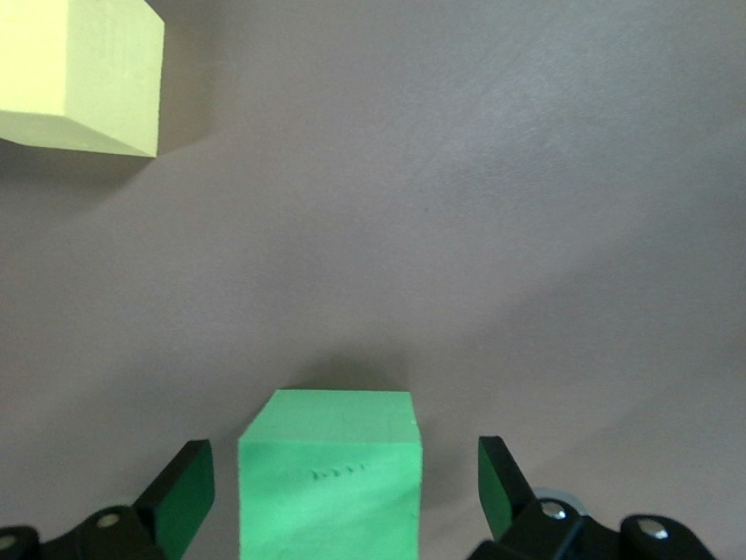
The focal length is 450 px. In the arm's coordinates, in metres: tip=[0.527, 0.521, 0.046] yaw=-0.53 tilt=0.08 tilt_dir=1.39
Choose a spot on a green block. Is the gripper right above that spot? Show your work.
Green block: at (330, 473)
Where the gripper would land: (345, 446)
Error right in the image: about -0.005 m
Error up in the image: about -0.004 m
Image right, in the arm's axes = (cos(yaw), sin(yaw)) = (cos(-0.53), sin(-0.53)) = (0.863, -0.506)
Image up, in the arm's axes = (-sin(yaw), cos(yaw)) = (0.506, 0.863)
Move = error right * image right + error up * image up = -0.005 * (0.863, -0.506) + (-0.004) * (0.506, 0.863) = (-0.006, -0.001) m
Goal = tip + move = (0.527, 0.521) + (-0.006, -0.001) = (0.521, 0.520) m
Distance to move = sqrt((-0.006)^2 + (-0.001)^2) = 0.006 m
Lined up (within 0.02 m)? 0.006 < 0.02, so yes
